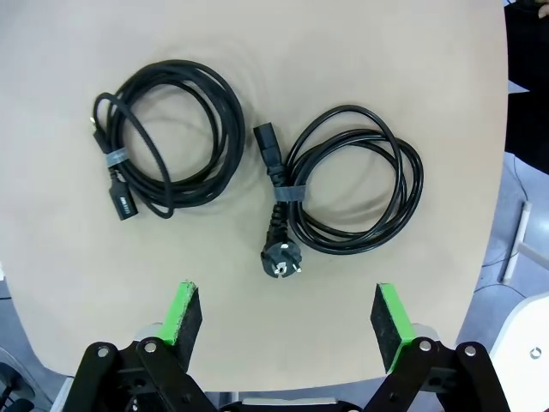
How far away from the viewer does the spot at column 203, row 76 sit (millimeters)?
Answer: around 230 mm
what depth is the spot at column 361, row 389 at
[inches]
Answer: around 60.5 in
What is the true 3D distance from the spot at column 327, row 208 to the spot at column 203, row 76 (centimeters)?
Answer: around 16.0 cm
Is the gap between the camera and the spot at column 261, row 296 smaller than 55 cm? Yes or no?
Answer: yes
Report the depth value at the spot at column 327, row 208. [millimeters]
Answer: around 290 mm
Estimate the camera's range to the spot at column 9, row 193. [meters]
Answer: around 0.251 m
